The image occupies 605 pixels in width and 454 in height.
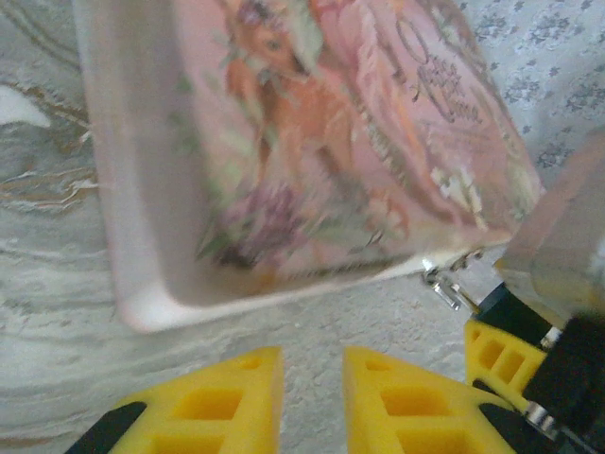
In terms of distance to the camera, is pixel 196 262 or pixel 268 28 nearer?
pixel 196 262

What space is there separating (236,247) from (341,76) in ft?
0.256

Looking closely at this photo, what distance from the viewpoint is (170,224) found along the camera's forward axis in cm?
7.8

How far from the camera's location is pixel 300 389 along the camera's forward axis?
0.172 m

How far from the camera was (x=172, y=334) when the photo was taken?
14.5 centimetres

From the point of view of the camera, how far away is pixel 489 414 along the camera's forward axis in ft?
0.198

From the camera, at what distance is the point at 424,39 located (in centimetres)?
19.7

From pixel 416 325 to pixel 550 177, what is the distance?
0.472m

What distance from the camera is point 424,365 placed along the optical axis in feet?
0.774

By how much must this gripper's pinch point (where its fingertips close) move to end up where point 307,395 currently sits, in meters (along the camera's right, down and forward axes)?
(-0.001, 0.044, 0.081)

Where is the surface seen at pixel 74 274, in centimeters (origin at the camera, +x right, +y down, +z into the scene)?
(-8.3, 1.7, 13.0)

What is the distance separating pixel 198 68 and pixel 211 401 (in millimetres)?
73

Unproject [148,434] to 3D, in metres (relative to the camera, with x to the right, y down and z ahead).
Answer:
(-0.024, 0.032, 0.056)

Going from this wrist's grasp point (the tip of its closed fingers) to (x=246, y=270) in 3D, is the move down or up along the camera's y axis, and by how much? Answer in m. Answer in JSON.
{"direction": "up", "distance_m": 0.026}

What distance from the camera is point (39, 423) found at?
0.364ft

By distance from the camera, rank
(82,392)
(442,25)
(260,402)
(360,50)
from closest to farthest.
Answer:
1. (260,402)
2. (82,392)
3. (360,50)
4. (442,25)

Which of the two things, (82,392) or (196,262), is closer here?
(196,262)

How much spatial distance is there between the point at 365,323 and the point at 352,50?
0.145 metres

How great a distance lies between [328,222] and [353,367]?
0.119 ft

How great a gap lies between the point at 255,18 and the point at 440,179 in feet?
0.291

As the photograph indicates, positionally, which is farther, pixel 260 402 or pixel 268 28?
pixel 268 28

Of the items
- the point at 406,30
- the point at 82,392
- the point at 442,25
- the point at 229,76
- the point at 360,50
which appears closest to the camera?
the point at 229,76

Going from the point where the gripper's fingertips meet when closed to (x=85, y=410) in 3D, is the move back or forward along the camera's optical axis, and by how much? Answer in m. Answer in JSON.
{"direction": "forward", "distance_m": 0.026}

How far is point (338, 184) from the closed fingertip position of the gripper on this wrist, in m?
0.049

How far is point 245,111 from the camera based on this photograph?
9.1 centimetres

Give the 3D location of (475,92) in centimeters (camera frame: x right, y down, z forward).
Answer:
(9.9, -8.0, 21.7)

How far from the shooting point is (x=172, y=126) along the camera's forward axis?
82 millimetres
